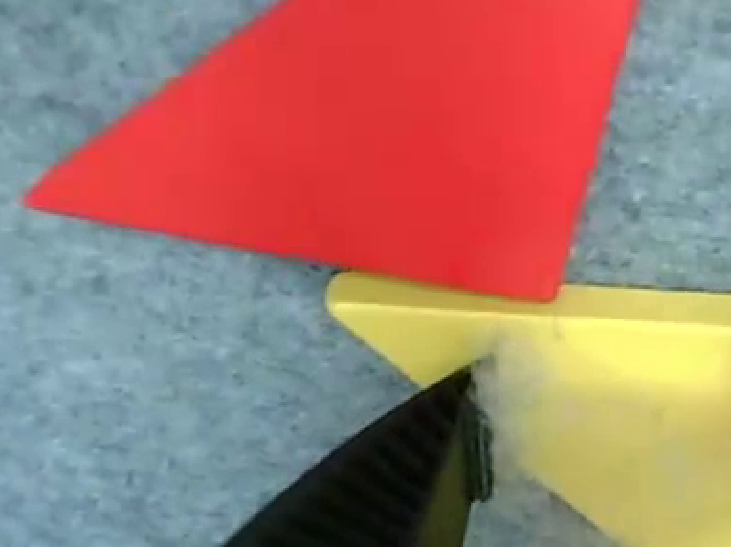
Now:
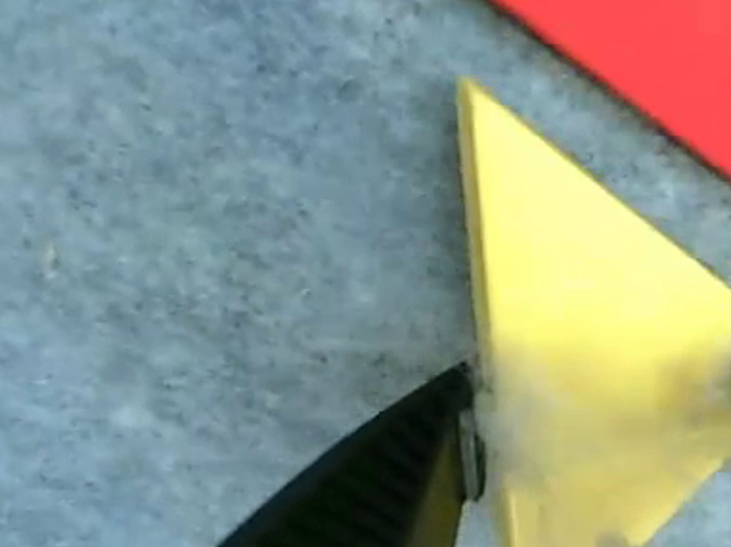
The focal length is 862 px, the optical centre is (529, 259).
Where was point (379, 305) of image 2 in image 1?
[243, 465]
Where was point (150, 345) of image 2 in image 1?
out of view
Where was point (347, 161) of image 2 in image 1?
[141, 349]
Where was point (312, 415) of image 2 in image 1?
out of view
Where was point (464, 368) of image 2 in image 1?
on the gripper
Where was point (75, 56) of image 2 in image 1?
out of view
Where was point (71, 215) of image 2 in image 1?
out of view
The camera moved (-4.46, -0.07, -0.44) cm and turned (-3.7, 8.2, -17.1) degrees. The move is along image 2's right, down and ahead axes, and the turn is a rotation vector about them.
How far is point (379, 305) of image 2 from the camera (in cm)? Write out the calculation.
In image 1: (243, 465)
Lens distortion: small
Without the rotation = (243, 465) rotated by (3.7, -8.2, 17.1) degrees = (60, 302)
Disparity in x = 60 − 379 = -319 px
Pixels from centre = 60 − 529 = -469 px
Depth = (focal length × move right − pixels from centre × move ahead) ÷ disparity = (862 × (-4.46) − (-469) × (-0.44)) ÷ (-319) = (-3844.52 − 206.36) ÷ (-319) = -4050.88 ÷ (-319) = 12.7 cm
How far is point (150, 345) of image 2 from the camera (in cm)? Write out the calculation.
In image 1: out of view, so can't triangulate
Depth ≈ 14.2 cm
